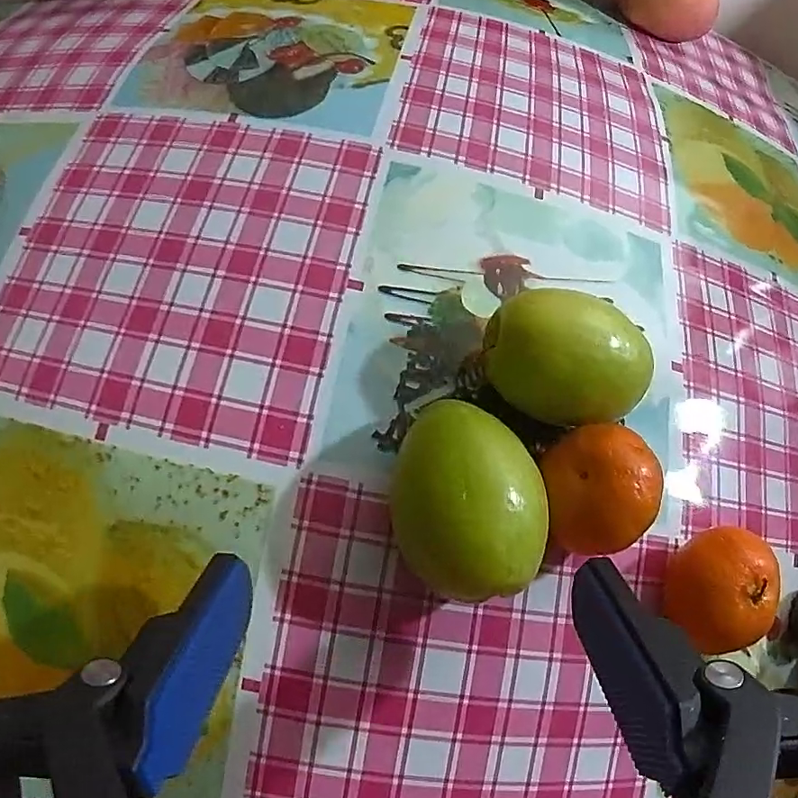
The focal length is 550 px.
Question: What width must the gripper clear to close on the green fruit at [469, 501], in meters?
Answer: 0.038 meters

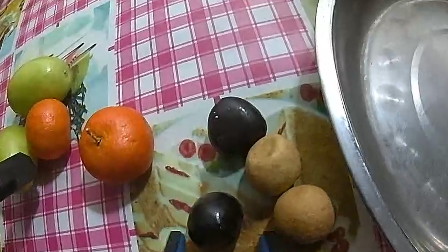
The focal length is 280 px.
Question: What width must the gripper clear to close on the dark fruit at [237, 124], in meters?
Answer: 0.024 meters

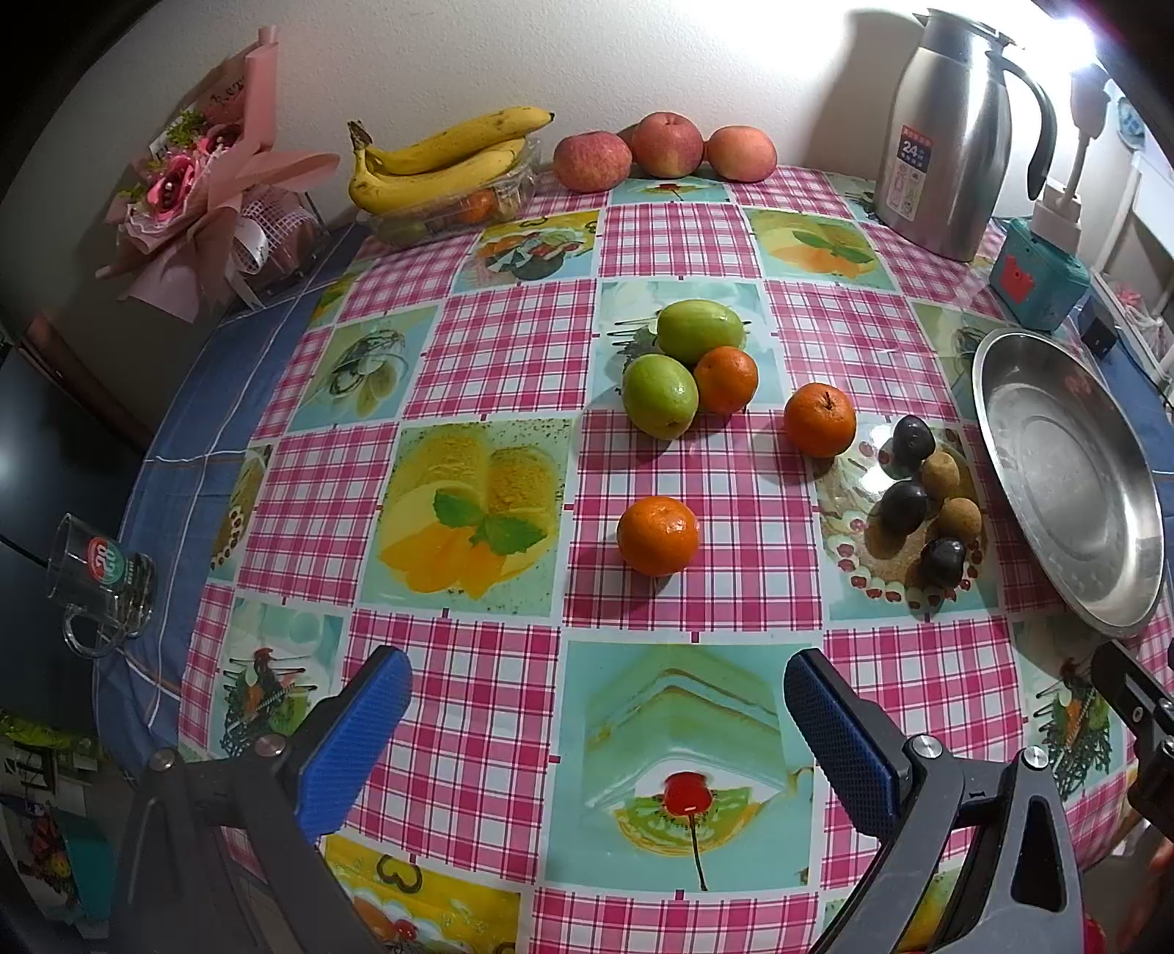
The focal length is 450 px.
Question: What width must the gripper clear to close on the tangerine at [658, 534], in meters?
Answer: 0.036 meters

